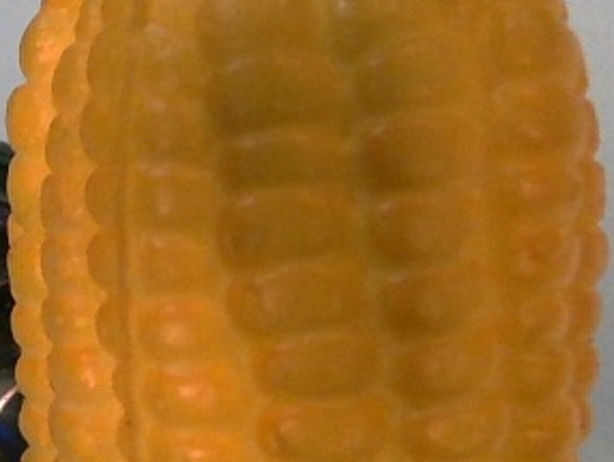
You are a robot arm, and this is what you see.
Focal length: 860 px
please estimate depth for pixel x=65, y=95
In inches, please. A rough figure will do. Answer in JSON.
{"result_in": 3}
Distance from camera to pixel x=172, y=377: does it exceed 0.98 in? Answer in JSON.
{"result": true}
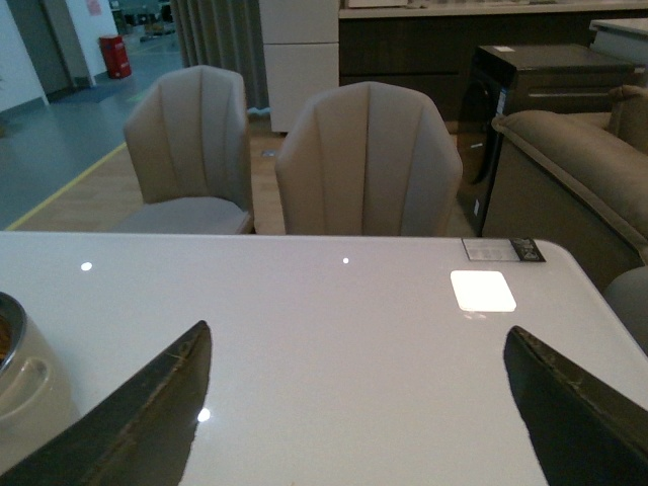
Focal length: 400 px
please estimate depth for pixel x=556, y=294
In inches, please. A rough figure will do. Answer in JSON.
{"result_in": 26}
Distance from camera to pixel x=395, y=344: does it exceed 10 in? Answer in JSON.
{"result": true}
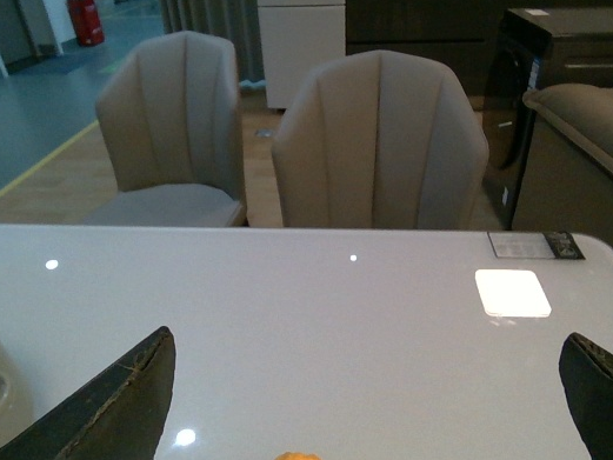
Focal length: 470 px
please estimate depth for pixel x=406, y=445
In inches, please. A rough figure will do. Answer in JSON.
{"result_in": 18}
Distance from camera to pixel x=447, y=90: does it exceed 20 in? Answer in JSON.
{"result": true}
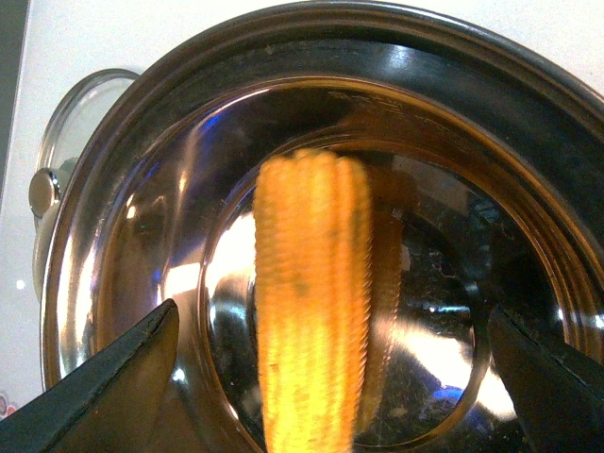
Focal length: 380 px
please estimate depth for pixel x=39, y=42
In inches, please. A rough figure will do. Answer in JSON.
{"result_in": 15}
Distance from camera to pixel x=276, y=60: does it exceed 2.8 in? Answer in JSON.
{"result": true}
